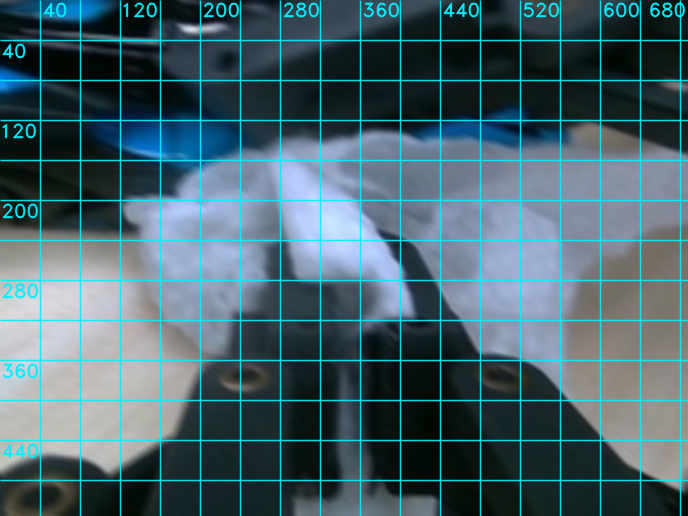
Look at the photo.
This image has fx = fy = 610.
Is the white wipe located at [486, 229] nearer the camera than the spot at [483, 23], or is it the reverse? the spot at [483, 23]
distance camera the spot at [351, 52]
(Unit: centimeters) 7.0 cm
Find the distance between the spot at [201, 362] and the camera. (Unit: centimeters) 10.5 cm
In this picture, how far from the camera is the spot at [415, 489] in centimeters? 7.1 cm
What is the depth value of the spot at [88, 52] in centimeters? 8.6 cm
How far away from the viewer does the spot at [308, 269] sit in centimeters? 7.2 cm
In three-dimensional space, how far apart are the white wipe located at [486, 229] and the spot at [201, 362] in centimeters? 5.3 cm
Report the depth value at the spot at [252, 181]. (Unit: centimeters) 8.3 cm
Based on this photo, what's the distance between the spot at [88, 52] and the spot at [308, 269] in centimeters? 4.8 cm
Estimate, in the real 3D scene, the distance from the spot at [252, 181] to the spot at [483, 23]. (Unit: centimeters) 3.5 cm
